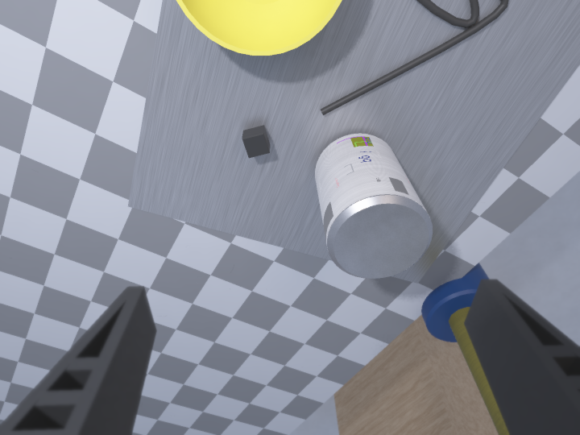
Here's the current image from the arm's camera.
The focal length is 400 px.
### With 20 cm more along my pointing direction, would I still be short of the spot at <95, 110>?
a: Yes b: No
a

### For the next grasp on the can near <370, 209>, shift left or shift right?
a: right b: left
a

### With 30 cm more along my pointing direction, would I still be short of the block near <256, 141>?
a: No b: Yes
a

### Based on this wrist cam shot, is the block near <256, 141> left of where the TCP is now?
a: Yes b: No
a

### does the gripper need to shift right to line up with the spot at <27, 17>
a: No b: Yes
a

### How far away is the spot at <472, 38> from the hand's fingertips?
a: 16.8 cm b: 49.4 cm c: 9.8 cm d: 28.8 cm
d

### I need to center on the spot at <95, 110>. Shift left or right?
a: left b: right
a

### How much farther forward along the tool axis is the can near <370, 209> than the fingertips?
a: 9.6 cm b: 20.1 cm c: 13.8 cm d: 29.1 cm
c

